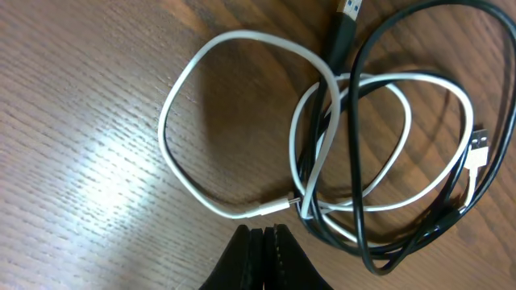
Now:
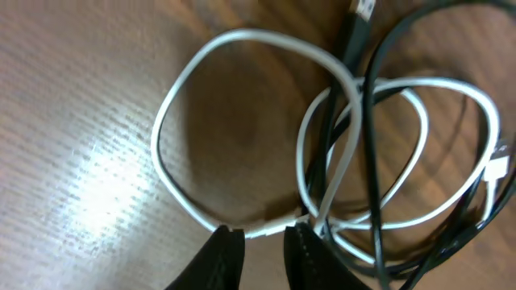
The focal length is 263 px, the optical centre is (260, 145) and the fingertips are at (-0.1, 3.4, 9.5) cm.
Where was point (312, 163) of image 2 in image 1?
[304, 151]
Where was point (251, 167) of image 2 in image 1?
[248, 153]
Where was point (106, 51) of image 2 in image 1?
[118, 48]
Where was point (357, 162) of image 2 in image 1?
[346, 152]
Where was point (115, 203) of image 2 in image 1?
[126, 184]
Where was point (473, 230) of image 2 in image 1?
[456, 215]
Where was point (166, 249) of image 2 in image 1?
[172, 226]
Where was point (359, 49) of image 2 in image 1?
[346, 46]
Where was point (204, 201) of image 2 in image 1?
[206, 184]
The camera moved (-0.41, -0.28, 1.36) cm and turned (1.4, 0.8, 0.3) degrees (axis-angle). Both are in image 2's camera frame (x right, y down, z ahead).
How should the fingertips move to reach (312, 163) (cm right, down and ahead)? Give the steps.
In image 1: (304, 151)
Lens distortion: small
With the camera's turn undone = (304, 151) rotated by (-1.4, -0.8, -0.3) degrees = (300, 157)
Parallax in x = 300 - 312 = -12 px
Pixels from centre = 300 - 260 = 40 px
Depth = (focal length * move right - pixels from centre * move ahead) / parallax = (263 * (-0.41) - 40 * 1.36) / (-12) = (-107.83 - 54.4) / (-12) = -162.23 / (-12) = 13.5 cm
Right of the camera = (x - centre x) * depth / focal length = (312 - 260) * 13.5 / 263 = 2.7 cm
Down from the camera = (y - centre y) * depth / focal length = (163 - 145) * 13.5 / 263 = 0.9 cm
Offset = (right, down, depth) - fingertips = (2.7, 0.9, 13.5) - (-0.1, 3.4, 9.5) = (2.8, -2.5, 4.0) cm
Is that point where the fingertips would close? no
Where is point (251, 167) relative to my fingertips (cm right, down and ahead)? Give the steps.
In image 1: (248, 153)
Lens distortion: small
With the camera's turn undone = (248, 153) rotated by (-1.4, -0.8, -0.3) degrees = (244, 160)
Parallax in x = 244 - 251 = -7 px, too small to triangulate
Depth: about 13.1 cm
Right of the camera = (x - centre x) * depth / focal length = (251 - 260) * 13.1 / 263 = -0.4 cm
Down from the camera = (y - centre y) * depth / focal length = (167 - 145) * 13.1 / 263 = 1.1 cm
Offset = (right, down, depth) - fingertips = (-0.4, 1.1, 13.1) - (-0.1, 3.4, 9.5) = (-0.3, -2.3, 3.6) cm
Is that point where the fingertips would close? no
